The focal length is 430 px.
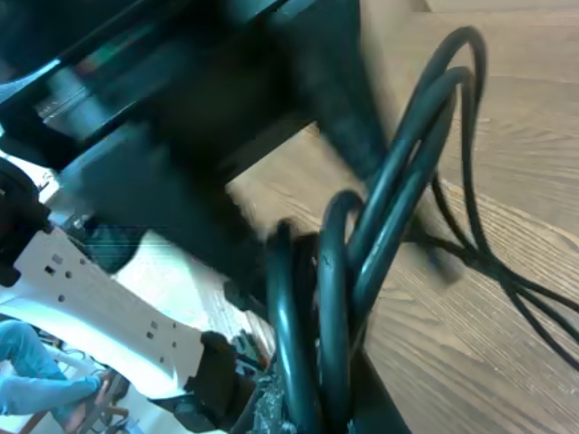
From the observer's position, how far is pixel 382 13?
1.03m

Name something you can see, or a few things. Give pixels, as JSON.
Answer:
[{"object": "cords", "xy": [410, 169]}]

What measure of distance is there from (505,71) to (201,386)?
0.64m

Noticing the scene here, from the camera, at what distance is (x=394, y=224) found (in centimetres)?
8.0

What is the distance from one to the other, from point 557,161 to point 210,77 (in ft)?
1.71

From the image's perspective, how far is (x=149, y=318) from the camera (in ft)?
1.36

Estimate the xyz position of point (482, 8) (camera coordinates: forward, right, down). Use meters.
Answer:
(0.839, 0.398, -0.430)

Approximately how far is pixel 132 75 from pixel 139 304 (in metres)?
0.34

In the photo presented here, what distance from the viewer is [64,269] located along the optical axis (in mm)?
356

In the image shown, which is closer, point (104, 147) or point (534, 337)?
point (104, 147)

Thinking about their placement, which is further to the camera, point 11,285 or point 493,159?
point 493,159

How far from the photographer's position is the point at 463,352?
43.5 cm

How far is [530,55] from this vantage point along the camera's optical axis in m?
0.65

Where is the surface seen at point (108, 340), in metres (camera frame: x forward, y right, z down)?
(0.379, -0.149, 0.102)

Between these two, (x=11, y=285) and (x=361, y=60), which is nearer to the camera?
(x=361, y=60)

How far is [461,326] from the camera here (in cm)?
45.4

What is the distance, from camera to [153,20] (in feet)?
0.34

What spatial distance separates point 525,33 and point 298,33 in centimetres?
77.0
